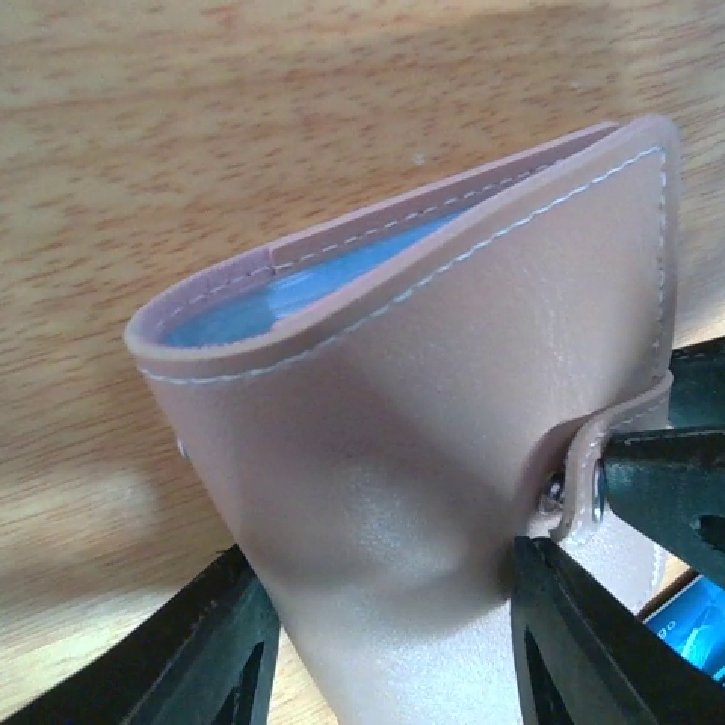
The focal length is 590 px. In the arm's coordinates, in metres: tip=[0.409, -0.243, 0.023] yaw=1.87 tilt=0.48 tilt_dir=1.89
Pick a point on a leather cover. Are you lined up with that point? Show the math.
Leather cover: at (375, 441)
Going straight down, the gripper lands at: (396, 567)
Error right in the picture ≈ -0.008 m
Error up in the picture ≈ 0.032 m
Picture right, in the arm's axes = (cos(yaw), sin(yaw)) = (cos(1.87), sin(1.87)) = (-0.295, 0.956)
Picture up, in the arm's axes = (-sin(yaw), cos(yaw)) = (-0.956, -0.295)
Move = error right × picture right + error up × picture up = -0.008 × (-0.295, 0.956) + 0.032 × (-0.956, -0.295) = (-0.028, -0.017) m
New position = tip + move = (0.409, -0.243) + (-0.028, -0.017) = (0.381, -0.260) m
Length of the move = √((-0.028)² + (-0.017)²) = 0.033 m
Lined up (within 0.02 m)? 0.033 ≥ 0.02, so no
